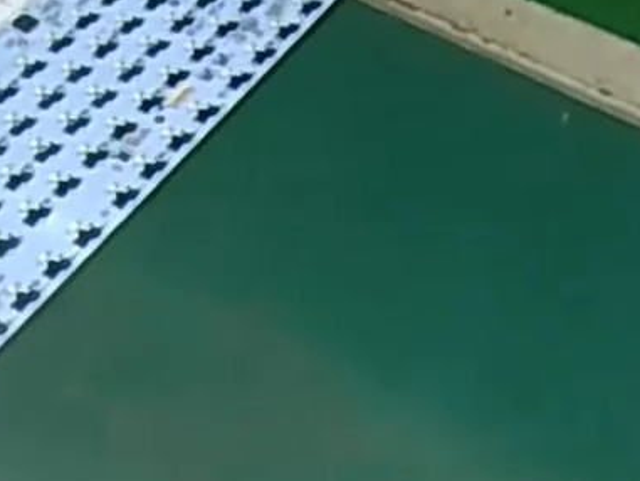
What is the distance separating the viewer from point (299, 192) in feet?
1.71

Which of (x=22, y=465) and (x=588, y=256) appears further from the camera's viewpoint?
(x=588, y=256)

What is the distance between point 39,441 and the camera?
0.43m

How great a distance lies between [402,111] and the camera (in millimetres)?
544

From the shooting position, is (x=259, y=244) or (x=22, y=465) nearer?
(x=22, y=465)

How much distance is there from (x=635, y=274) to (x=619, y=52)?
10.7cm

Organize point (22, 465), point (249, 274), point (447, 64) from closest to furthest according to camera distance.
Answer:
point (22, 465) → point (249, 274) → point (447, 64)

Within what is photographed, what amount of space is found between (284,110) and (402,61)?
0.06m

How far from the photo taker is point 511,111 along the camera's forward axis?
0.54m

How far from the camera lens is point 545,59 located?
0.55 meters

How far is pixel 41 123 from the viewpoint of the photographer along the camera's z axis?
20.42 inches

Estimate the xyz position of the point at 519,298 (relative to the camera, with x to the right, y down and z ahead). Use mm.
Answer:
(85, 25, 516)

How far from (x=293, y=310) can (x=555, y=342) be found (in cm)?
11.1

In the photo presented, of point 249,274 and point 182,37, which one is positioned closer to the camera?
point 249,274

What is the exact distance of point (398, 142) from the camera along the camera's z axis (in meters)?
0.54

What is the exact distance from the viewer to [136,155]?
0.51m

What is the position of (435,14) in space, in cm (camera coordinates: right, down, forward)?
(5.4, -10.6, 56.7)

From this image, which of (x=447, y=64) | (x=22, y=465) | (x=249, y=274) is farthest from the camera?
(x=447, y=64)

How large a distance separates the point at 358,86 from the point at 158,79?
9.1cm

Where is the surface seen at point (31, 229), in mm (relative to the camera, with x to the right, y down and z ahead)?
(-119, -5, 485)

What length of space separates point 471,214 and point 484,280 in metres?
0.03

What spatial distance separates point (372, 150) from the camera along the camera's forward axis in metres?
0.54

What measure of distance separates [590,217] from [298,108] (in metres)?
0.14
